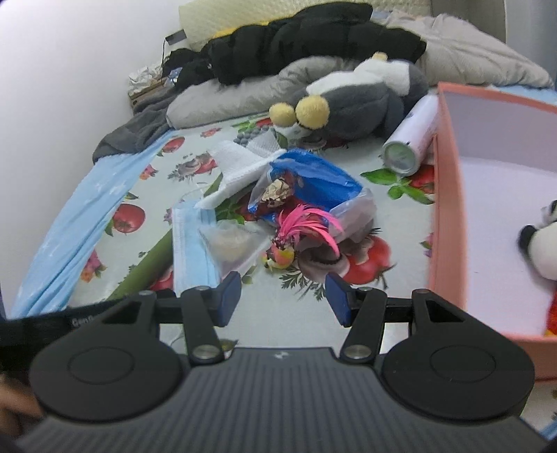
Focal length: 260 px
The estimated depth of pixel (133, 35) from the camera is 1301 millimetres.
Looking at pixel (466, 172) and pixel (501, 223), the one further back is pixel (466, 172).
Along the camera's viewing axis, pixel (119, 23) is 1163 millimetres out.
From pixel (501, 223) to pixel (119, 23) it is 2182 millimetres.
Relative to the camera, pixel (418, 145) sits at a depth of 303 millimetres.
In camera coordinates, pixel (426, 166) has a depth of 339 millimetres.
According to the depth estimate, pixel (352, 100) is 330 millimetres from the camera.
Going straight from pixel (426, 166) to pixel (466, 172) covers 64 millimetres.
